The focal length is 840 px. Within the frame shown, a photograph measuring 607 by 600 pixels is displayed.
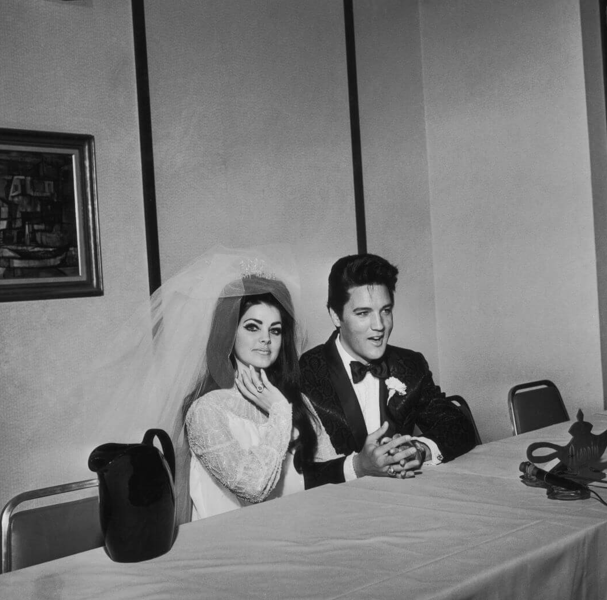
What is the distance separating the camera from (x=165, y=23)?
3.24 meters

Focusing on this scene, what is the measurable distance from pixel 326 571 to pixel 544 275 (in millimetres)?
2871

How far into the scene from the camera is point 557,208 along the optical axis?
406cm

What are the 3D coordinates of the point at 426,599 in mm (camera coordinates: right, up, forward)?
(207, -505, 1410)

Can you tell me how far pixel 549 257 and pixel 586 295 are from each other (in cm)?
26

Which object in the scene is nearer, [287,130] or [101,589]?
[101,589]

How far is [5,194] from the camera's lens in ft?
9.11

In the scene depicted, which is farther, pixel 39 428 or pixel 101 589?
pixel 39 428

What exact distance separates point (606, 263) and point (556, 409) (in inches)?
34.4

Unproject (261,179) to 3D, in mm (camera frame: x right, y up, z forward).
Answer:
(-177, 515, 3593)

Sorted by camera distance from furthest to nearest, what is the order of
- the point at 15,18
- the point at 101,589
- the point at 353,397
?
the point at 353,397 > the point at 15,18 > the point at 101,589

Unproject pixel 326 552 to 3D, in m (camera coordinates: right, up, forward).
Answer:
(0.05, -0.51, 1.70)

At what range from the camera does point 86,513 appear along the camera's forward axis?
217 centimetres

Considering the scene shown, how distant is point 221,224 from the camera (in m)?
3.42

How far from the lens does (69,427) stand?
9.60 ft

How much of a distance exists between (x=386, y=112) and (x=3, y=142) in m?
2.04

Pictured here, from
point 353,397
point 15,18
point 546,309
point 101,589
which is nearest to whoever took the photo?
point 101,589

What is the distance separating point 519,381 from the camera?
4.26 meters

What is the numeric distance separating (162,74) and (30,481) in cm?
157

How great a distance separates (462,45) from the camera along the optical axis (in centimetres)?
430

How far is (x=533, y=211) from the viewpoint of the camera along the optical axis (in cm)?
415

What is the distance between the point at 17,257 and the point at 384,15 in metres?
2.33

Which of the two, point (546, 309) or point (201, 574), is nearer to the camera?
point (201, 574)
